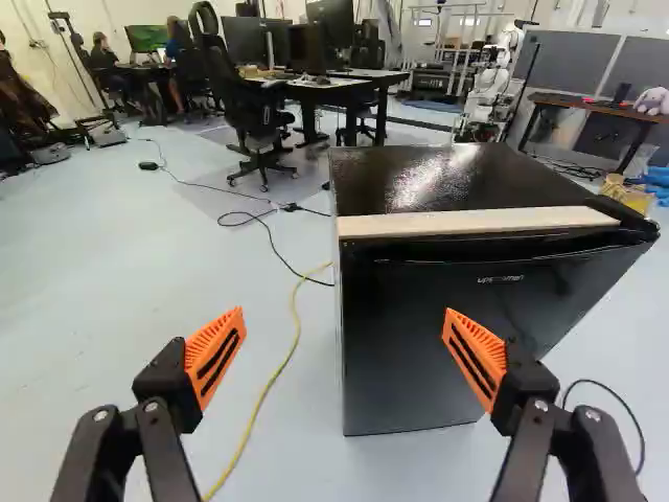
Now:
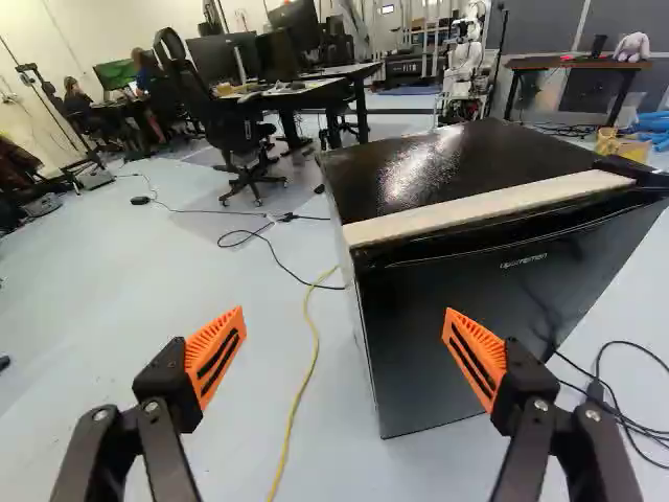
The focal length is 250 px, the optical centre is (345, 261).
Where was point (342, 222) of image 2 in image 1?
[338, 215]
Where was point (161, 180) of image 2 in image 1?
[172, 150]
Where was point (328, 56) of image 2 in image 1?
[359, 58]
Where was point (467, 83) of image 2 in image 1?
[489, 107]
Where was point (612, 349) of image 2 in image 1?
[581, 387]
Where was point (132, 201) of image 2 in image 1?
[140, 165]
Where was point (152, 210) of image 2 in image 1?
[158, 177]
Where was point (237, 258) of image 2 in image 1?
[234, 239]
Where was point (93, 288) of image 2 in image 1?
[87, 243]
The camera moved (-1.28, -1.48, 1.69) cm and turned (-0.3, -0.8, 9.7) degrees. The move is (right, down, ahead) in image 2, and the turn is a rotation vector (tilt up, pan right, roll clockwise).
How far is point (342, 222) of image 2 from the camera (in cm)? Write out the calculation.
In image 1: (338, 215)
Lens distortion: small
Corrected for the turn = (338, 215) rotated by (0.3, 0.8, -9.7) degrees = (334, 215)
Shift in x = 334 - 342 = -8 px, too small to triangulate
Depth ~ 35.8 cm
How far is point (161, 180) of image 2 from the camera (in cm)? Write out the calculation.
In image 1: (172, 150)
Lens distortion: small
Corrected for the turn = (172, 150) rotated by (0.3, 0.8, -9.7) degrees = (161, 180)
Shift in x = 161 - 161 = 0 px, too small to triangulate
Depth ~ 310.9 cm
